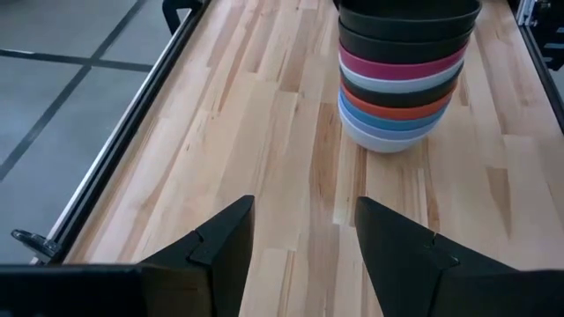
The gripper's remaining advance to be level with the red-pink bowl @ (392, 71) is 22.4cm.
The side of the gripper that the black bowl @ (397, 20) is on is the right.
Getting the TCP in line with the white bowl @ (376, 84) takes 9.5cm right and 2.6cm up.
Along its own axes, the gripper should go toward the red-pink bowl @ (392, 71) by 10.6cm right and 4.1cm up.
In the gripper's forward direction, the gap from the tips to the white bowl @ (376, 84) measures 23.8cm.
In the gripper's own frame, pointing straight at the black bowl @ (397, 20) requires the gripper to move up.
